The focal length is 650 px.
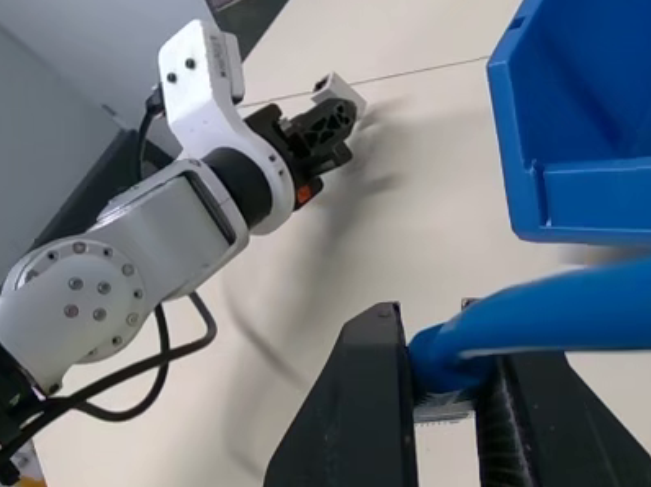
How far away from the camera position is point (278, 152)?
1.238 feet

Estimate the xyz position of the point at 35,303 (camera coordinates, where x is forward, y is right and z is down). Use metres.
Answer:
(0.282, -0.124, 0.026)

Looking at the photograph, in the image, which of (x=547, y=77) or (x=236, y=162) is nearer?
(x=547, y=77)

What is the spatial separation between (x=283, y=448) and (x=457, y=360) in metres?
0.022

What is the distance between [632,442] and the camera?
6.4cm

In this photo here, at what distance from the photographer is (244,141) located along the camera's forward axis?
1.162 ft

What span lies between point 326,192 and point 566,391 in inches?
15.47

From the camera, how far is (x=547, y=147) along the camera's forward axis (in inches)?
8.79

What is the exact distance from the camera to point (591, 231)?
206 mm

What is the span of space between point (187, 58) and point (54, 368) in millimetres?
183

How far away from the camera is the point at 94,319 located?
0.297 meters

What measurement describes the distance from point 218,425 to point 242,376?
0.107 feet

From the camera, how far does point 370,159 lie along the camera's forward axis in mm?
443

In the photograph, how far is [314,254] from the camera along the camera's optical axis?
41.9cm

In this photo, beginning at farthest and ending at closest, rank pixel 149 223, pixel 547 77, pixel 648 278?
pixel 149 223 → pixel 547 77 → pixel 648 278

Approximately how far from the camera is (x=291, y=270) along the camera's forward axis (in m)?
0.427

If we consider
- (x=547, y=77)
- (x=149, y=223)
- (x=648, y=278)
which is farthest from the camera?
(x=149, y=223)

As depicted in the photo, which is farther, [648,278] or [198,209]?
[198,209]

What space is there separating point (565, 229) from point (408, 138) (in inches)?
8.83

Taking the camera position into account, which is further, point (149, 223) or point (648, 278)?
point (149, 223)

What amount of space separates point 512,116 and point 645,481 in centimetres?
17.1

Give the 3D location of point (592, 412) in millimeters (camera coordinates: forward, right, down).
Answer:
(67, 29, 18)

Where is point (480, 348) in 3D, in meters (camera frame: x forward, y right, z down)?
(0.067, 0.016, 0.011)
